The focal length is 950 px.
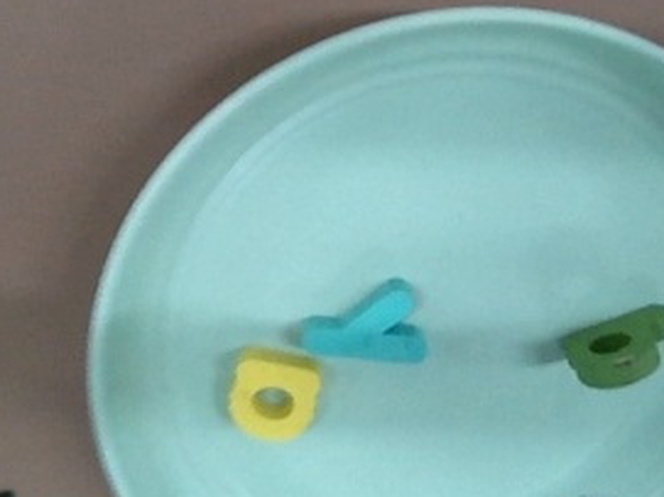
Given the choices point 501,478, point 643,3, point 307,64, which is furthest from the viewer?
point 501,478

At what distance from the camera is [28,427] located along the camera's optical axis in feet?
0.924

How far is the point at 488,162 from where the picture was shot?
252 mm

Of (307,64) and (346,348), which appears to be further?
(346,348)

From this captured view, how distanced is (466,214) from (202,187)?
72mm

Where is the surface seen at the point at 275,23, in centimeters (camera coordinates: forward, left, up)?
(24.2, 1.4, 5.8)

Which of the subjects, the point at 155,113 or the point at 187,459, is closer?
the point at 155,113

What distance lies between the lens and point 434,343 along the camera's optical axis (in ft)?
0.896

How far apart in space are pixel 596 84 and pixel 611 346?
7.8cm

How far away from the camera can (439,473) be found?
290mm

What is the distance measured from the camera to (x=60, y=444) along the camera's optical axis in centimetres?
28.4

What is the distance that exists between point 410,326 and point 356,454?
4.4 centimetres

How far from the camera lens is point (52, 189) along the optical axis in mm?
256

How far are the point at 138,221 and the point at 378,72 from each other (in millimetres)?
70

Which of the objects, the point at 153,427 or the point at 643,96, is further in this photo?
the point at 153,427

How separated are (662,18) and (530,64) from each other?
0.042m

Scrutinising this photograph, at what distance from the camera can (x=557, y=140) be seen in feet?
0.818

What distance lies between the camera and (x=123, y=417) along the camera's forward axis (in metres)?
0.261

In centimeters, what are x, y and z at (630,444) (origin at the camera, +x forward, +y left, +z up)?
(28.7, -9.0, -5.9)

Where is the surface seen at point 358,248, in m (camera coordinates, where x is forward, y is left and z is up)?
(0.260, -0.008, 0.000)

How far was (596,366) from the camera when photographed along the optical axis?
0.261 m

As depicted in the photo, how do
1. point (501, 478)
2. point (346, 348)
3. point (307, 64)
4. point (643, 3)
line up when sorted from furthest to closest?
point (501, 478), point (346, 348), point (643, 3), point (307, 64)

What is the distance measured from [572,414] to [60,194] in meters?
0.160
